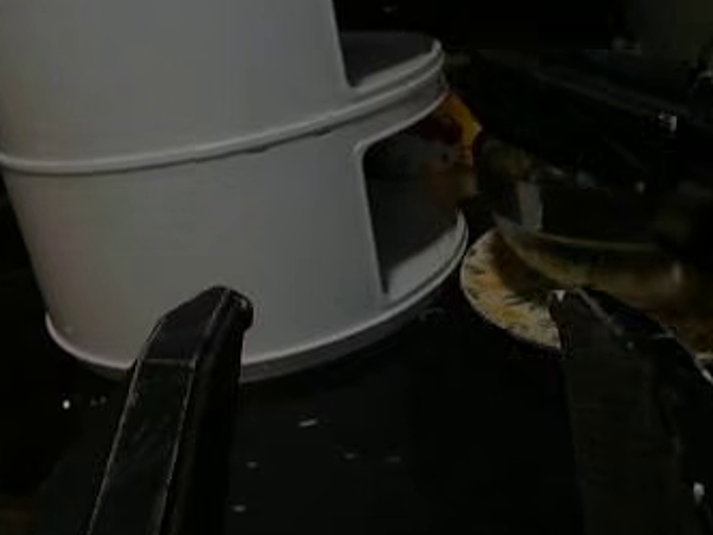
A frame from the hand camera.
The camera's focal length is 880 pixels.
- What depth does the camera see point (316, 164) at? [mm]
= 367
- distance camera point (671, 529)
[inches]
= 3.0
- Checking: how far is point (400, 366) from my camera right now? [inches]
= 15.5
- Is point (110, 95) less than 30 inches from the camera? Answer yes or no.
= Yes.
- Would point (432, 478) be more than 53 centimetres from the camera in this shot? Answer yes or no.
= No.
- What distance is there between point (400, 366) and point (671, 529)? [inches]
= 12.4
